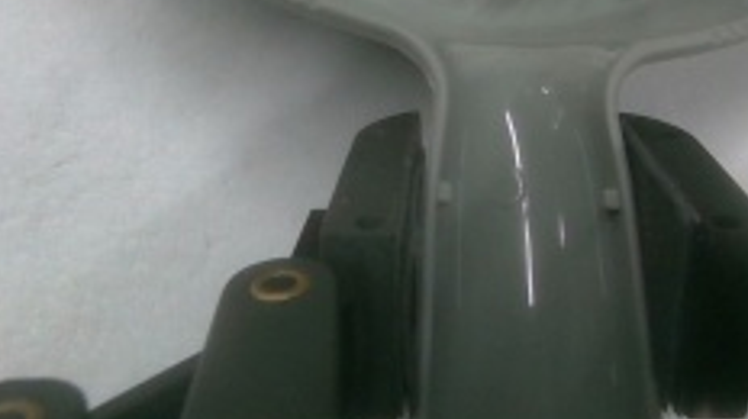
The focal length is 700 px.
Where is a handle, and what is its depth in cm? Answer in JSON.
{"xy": [540, 410], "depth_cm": 7.3}
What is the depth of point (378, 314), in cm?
7.2
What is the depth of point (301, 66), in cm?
13.0
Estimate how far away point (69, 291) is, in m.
0.110
